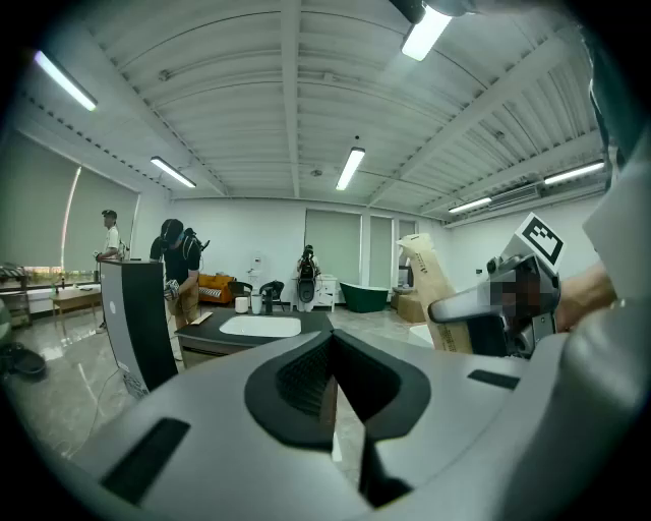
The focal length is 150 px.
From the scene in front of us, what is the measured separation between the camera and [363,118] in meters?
1.484

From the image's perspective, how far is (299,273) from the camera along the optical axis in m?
3.021

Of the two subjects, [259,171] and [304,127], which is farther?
[259,171]

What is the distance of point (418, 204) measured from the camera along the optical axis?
3932 mm

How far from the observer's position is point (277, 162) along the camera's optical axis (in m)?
2.480

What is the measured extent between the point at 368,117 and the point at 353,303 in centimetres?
343.9

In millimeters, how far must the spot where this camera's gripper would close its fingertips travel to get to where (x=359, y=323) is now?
3004

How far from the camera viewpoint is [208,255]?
10.939ft

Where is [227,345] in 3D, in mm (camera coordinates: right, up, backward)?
(-450, -394, -562)

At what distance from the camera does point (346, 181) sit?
255.4 centimetres

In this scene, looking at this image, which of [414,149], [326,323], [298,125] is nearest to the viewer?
[326,323]

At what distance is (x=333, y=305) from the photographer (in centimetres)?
341.2

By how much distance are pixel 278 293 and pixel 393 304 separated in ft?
9.313

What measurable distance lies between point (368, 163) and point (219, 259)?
13.033 feet

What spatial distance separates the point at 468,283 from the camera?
3.647 meters

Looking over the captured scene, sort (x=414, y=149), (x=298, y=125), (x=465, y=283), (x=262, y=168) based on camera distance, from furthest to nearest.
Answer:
1. (x=465, y=283)
2. (x=262, y=168)
3. (x=414, y=149)
4. (x=298, y=125)

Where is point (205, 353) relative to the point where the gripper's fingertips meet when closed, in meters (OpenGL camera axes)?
(-0.585, -0.402, -0.435)

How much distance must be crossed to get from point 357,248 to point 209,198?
14.117ft

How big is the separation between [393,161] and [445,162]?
36.37 inches

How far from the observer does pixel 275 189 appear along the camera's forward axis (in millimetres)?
3565

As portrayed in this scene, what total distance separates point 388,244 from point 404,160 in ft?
8.275

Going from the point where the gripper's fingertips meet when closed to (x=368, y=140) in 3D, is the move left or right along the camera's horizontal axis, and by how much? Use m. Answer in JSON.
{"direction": "right", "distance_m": 0.584}

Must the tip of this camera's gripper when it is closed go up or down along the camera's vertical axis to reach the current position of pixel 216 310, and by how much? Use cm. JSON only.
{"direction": "down", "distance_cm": 31.5}

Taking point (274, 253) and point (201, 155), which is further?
point (274, 253)

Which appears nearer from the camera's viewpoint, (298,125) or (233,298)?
(298,125)

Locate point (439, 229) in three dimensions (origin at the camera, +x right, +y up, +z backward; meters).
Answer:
(3.786, 0.955, -4.489)

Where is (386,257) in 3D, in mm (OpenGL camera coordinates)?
(1687, -9, -4299)
